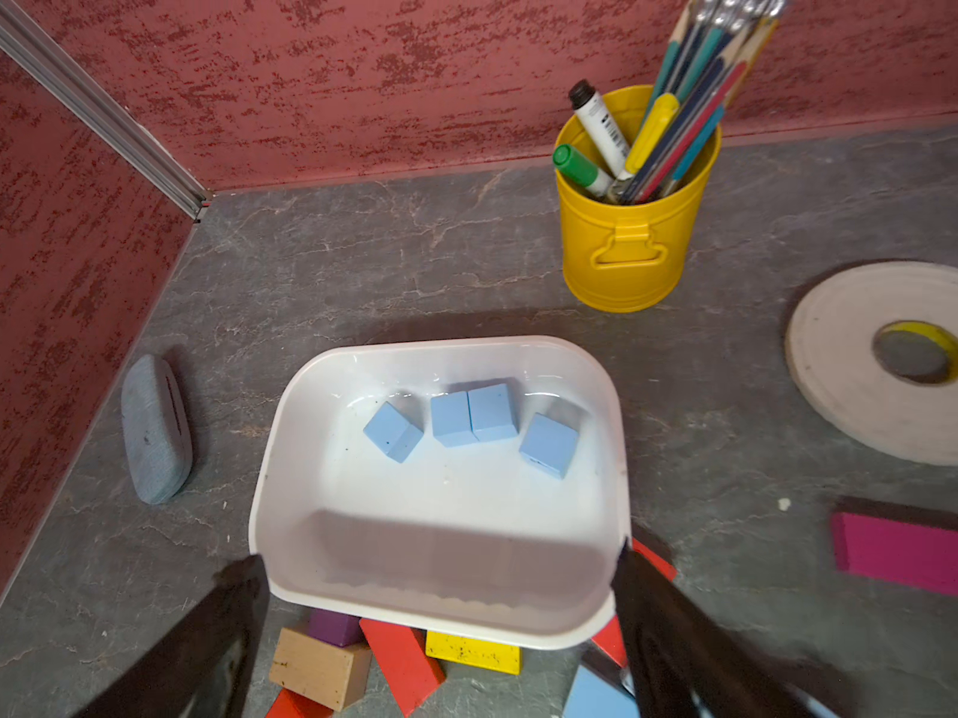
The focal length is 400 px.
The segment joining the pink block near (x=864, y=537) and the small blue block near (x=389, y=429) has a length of 0.283 metres.
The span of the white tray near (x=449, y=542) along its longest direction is 0.245 metres.
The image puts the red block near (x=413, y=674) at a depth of 0.256 metres.
